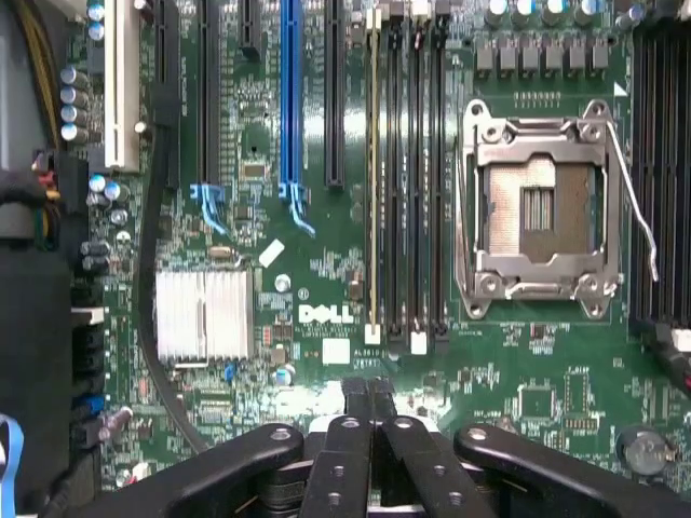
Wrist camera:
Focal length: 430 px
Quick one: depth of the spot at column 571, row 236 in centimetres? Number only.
19.9
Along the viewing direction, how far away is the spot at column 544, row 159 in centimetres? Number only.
19.8
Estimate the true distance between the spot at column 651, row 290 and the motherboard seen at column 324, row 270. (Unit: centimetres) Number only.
15.4
